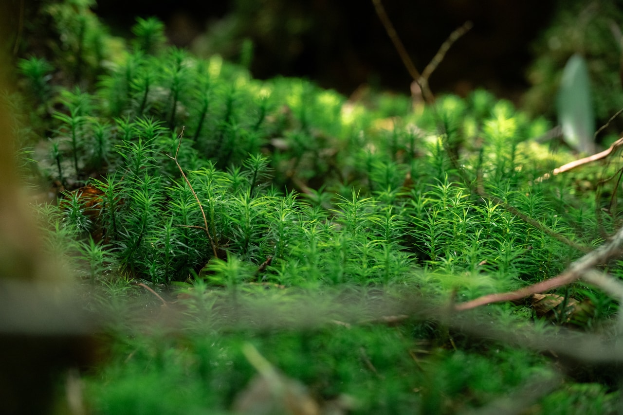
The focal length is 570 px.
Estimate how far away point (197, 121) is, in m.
0.246
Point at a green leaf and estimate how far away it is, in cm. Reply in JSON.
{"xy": [576, 106], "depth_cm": 31.2}
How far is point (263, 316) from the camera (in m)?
0.164
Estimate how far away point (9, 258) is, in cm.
15.1
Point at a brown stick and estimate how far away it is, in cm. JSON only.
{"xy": [193, 194], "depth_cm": 20.6}
